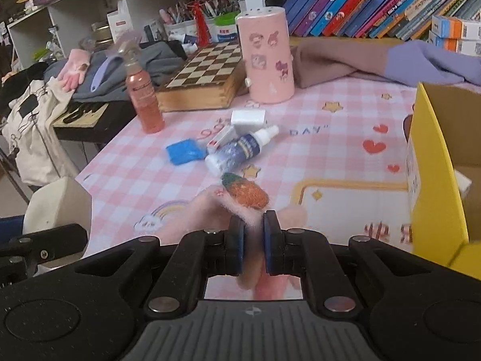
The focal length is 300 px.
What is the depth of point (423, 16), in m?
0.579
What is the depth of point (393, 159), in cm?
37.8
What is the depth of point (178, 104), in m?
0.565
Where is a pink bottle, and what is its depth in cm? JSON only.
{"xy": [264, 26], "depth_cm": 46.1}
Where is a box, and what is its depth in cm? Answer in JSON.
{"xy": [445, 26], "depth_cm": 51.5}
